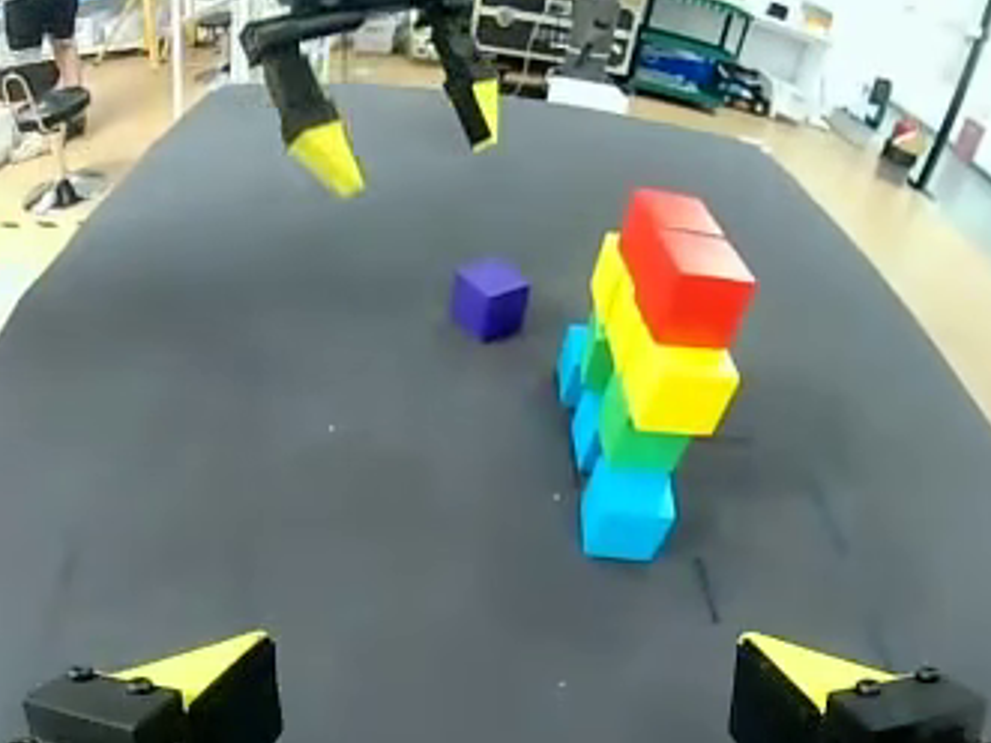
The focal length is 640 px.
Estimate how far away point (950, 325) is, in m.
2.195
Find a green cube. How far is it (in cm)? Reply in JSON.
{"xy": [624, 444], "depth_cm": 23.5}
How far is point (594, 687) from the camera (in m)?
0.215
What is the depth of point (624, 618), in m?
0.237
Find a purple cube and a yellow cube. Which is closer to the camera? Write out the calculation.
Purple cube: at (492, 292), depth ≈ 32.5 cm
Yellow cube: at (678, 390), depth ≈ 21.1 cm
Depths: 21.1 < 32.5
Answer: yellow cube
